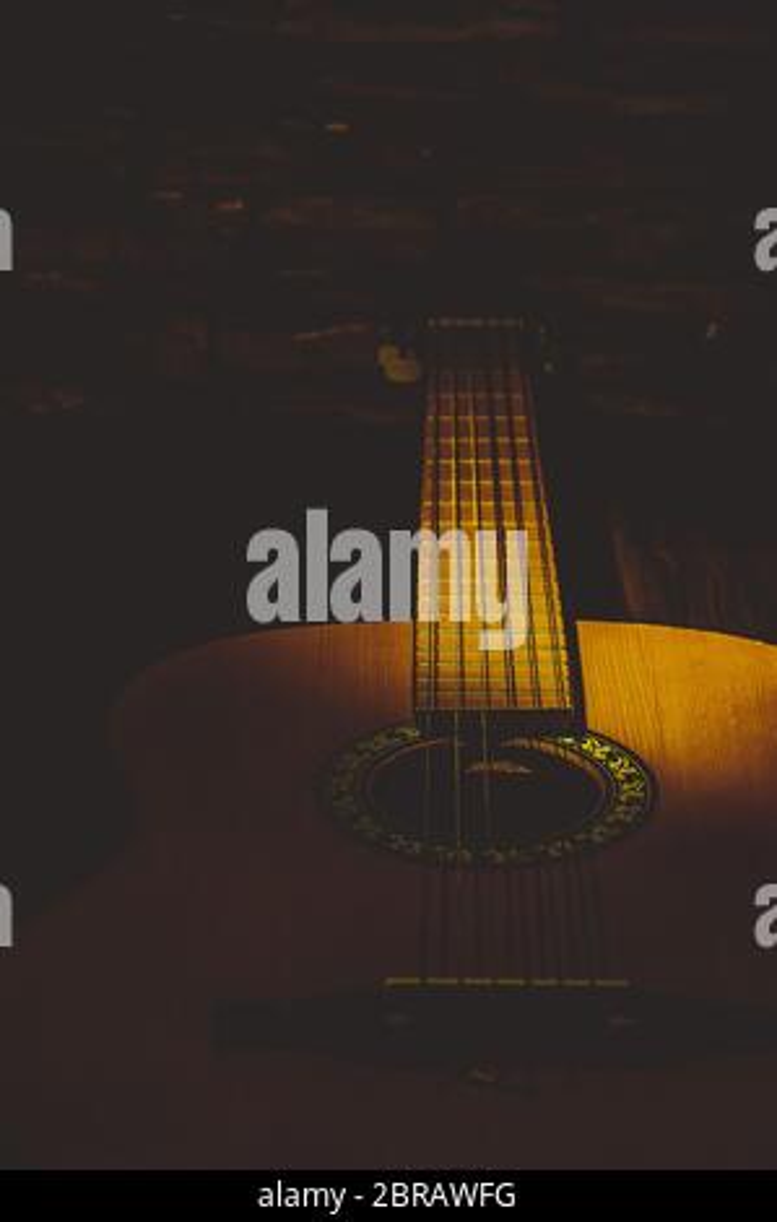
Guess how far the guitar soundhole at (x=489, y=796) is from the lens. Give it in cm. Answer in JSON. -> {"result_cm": 88.0}
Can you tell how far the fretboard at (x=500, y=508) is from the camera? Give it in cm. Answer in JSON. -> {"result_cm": 107.6}
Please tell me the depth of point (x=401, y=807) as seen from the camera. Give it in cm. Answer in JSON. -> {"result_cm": 87.5}
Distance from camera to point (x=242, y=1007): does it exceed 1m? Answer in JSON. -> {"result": false}
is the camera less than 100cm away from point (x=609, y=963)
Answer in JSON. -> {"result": true}
